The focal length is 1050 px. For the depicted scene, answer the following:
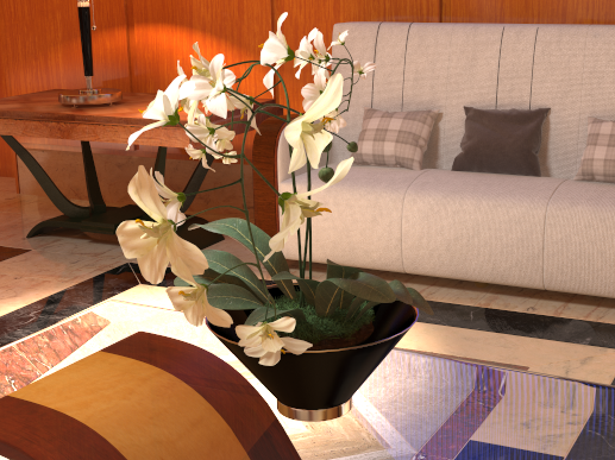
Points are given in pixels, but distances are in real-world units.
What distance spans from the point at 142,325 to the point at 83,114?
230cm

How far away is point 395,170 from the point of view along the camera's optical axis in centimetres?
401

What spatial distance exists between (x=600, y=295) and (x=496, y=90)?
0.91 meters

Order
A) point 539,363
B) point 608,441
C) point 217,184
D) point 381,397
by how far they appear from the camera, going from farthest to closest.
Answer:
point 217,184
point 539,363
point 381,397
point 608,441

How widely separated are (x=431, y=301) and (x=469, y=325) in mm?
278

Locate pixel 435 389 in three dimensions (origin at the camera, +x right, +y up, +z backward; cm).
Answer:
(21, -27, -175)

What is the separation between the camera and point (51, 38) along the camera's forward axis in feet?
17.4

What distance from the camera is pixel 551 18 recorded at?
13.6 feet

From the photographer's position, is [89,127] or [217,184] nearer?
[89,127]

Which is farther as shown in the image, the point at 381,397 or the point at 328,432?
the point at 381,397

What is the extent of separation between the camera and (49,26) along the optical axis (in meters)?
5.30

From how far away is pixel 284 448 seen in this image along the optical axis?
5.12 ft

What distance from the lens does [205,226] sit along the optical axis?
174cm

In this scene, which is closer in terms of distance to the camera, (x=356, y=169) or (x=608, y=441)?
(x=608, y=441)

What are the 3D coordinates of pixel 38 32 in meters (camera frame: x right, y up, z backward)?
(-1.34, 0.99, -5.34)

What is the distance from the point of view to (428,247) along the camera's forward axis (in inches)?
149

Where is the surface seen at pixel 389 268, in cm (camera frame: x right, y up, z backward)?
(31, -14, -390)

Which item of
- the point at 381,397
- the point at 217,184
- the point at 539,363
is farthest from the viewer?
the point at 217,184

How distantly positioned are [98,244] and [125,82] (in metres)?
0.94

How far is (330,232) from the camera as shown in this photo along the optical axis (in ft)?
13.0

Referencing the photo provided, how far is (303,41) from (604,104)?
7.61 ft

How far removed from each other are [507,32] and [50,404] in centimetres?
273

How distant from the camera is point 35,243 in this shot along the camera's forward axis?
4.69 metres
